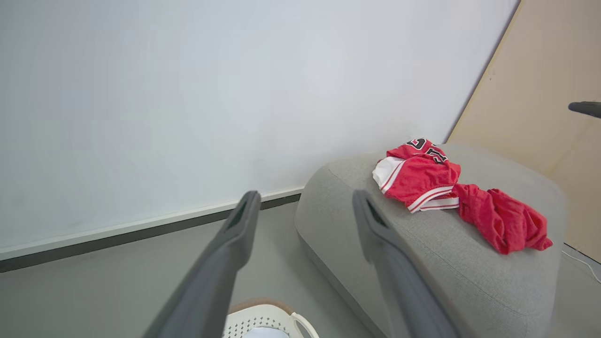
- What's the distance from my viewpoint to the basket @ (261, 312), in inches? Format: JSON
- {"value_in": 18.1}
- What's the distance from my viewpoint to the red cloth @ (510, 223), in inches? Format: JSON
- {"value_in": 16.0}
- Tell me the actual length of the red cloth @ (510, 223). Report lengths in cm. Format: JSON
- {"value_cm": 18.6}
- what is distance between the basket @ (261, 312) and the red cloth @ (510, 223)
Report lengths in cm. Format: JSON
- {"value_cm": 50.6}
